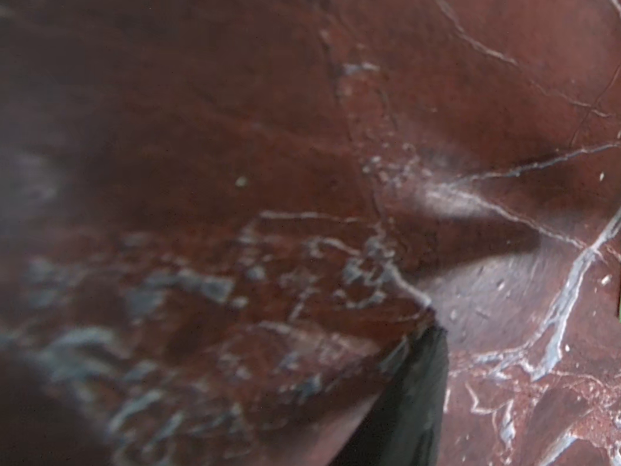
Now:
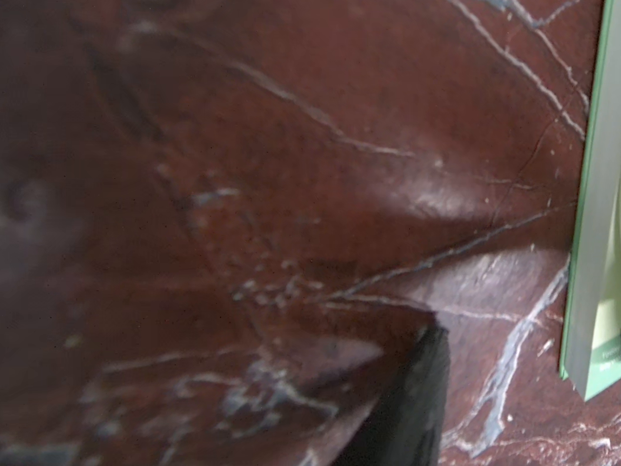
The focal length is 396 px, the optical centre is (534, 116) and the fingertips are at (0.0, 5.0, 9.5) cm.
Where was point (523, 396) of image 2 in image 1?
[580, 328]
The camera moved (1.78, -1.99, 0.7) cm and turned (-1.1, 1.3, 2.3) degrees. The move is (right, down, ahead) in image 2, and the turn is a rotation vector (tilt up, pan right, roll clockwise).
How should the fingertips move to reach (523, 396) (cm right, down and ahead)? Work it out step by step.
In image 1: (580, 328)
Lens distortion: small
Without the rotation = (580, 328) rotated by (1.1, -1.3, -2.3) degrees = (579, 316)
Disparity in y = 316 - 396 = -80 px
Pixels from centre = 316 - 116 = 200 px
Depth = (focal length × move down - pixels from centre × move ahead) / disparity = (396 × (-1.99) - 200 × 0.7) / (-80) = (-788.04 - 140) / (-80) = -928.04 / (-80) = 11.6 cm
Right of the camera ≈ -0.3 cm
Down from the camera ≈ 7.7 cm
Offset = (right, down, depth) - fingertips = (-0.3, 7.7, 11.6) - (0.0, 5.0, 9.5) = (-0.3, 2.7, 2.1) cm
Between the fingers? no
